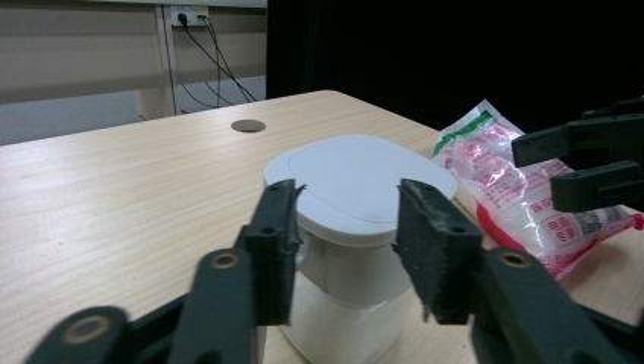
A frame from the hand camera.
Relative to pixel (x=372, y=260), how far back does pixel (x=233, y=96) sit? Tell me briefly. By about 1.67 m.
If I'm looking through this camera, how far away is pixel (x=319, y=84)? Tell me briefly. Roughly 1.34 m.
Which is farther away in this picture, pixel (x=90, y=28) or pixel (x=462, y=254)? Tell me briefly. I think pixel (x=90, y=28).
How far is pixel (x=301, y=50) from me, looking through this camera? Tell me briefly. Estimated at 1.34 m.
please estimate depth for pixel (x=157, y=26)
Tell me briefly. The depth is 1.40 m.
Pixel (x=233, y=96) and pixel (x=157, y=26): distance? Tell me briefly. The distance is about 0.50 m.
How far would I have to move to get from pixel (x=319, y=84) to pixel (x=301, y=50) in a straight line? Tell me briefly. Just about 0.15 m.
